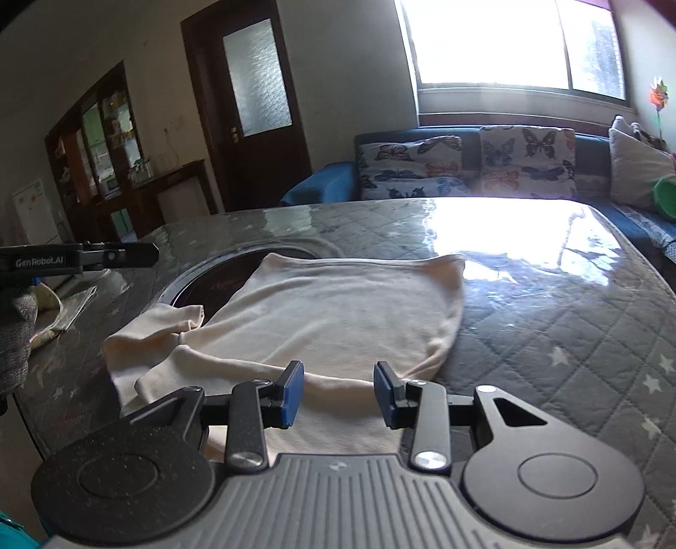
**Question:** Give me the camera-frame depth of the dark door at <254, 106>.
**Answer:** 227.6 centimeters.

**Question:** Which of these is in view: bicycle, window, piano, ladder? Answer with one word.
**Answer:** Window

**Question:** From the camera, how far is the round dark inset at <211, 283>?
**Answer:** 46.9 centimeters.

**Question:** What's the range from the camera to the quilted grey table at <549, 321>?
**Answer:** 25.9 centimeters.

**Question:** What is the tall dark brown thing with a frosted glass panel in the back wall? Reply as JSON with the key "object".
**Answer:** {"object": "door"}

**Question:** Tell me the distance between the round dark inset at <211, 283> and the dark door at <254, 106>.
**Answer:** 245.2 centimeters.

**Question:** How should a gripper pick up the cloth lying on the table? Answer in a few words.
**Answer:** Pinch a raised fold, lift gently

